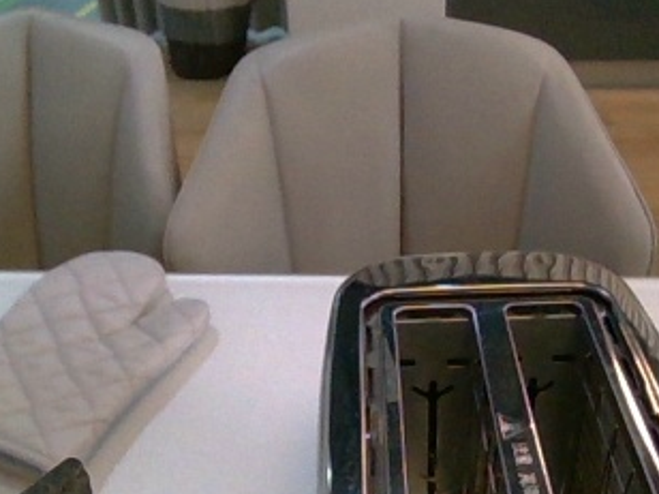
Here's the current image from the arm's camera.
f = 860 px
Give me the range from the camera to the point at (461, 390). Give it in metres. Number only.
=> 0.436
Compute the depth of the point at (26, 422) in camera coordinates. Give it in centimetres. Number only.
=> 59.1
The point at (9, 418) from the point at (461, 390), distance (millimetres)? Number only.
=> 332
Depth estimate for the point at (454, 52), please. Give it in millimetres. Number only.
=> 926
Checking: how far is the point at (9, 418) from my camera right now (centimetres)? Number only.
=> 59.2
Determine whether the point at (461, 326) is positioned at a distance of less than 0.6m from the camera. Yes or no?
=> Yes
